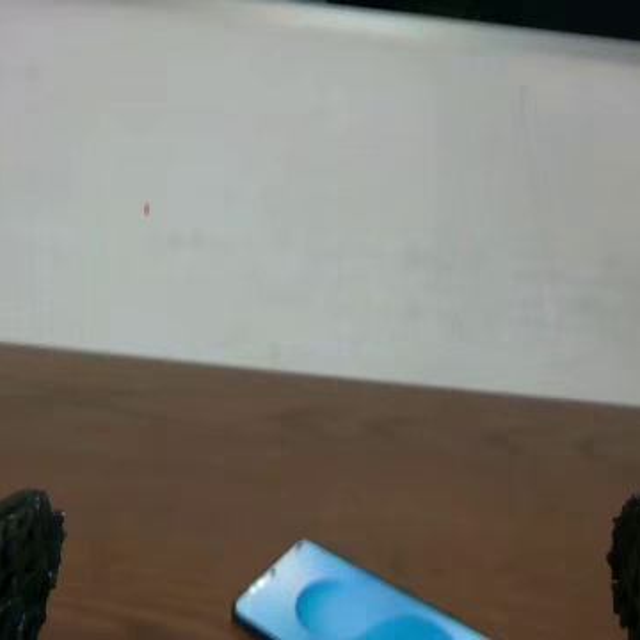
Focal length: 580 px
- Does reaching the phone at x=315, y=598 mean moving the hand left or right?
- Left
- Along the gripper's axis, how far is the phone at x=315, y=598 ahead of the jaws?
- Approx. 165 mm
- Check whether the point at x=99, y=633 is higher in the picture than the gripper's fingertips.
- No
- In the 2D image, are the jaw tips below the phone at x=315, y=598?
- No
